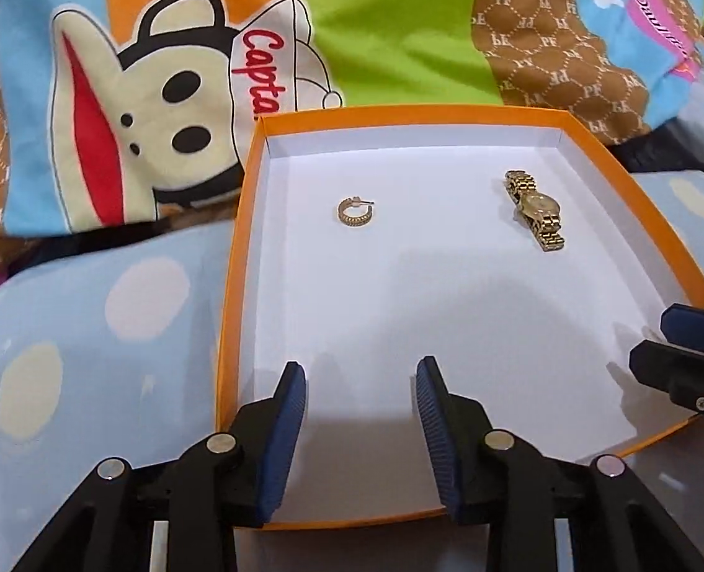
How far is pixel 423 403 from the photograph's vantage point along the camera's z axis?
11.4cm

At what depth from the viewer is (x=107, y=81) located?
0.573ft

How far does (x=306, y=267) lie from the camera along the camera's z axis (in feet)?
0.552

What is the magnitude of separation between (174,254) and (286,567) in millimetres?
152

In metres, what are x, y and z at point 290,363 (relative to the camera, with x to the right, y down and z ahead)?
(-0.020, 0.025, 0.119)

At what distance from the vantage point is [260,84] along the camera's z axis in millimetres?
234

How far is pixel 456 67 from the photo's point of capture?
25.7 centimetres

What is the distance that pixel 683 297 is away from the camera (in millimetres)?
134

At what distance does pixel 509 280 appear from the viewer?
0.529 ft

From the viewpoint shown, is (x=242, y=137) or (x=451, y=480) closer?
(x=451, y=480)

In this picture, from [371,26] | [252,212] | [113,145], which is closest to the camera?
[252,212]

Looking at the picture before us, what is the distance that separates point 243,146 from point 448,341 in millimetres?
182

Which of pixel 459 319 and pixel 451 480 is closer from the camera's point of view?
pixel 451 480

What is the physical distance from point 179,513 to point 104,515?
0.055ft

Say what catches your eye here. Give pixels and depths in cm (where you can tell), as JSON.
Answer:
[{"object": "small gold hoop earring", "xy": [355, 212]}, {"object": "gold watch", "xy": [536, 208], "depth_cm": 17.5}]

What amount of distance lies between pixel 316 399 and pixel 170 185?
173 millimetres

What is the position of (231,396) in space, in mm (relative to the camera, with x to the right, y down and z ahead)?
(-40, 37, 118)

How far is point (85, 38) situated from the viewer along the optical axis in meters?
0.154
